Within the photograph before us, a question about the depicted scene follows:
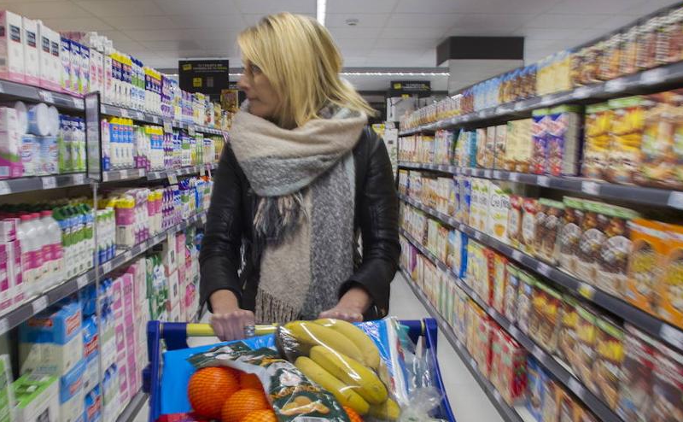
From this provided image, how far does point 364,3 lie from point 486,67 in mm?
2964

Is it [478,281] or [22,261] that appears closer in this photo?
[22,261]

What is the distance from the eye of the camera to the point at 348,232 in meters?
1.70

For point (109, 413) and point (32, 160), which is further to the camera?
point (109, 413)

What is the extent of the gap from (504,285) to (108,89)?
243 centimetres

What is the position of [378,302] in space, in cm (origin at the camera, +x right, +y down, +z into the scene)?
(10, 26, 160)

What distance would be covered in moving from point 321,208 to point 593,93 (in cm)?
134

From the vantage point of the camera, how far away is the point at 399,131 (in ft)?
24.9

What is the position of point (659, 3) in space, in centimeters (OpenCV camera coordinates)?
(399, -261, 760)

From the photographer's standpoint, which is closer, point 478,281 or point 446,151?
point 478,281

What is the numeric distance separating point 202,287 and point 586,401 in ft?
5.32

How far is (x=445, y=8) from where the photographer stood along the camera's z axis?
24.6 ft

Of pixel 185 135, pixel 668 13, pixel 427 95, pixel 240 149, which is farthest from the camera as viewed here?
pixel 427 95

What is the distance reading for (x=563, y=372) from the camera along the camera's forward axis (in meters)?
2.49

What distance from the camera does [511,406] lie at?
3089 millimetres

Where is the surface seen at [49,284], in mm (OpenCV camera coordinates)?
(-1171, 292, 2093)

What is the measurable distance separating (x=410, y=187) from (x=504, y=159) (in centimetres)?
312

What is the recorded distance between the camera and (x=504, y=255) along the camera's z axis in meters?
3.42

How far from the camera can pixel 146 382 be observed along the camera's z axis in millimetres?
1079

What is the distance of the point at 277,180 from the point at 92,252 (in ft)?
4.51

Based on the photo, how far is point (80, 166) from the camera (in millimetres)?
2452

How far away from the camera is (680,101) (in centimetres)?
187

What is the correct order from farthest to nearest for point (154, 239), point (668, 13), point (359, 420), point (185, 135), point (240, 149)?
point (185, 135)
point (154, 239)
point (668, 13)
point (240, 149)
point (359, 420)
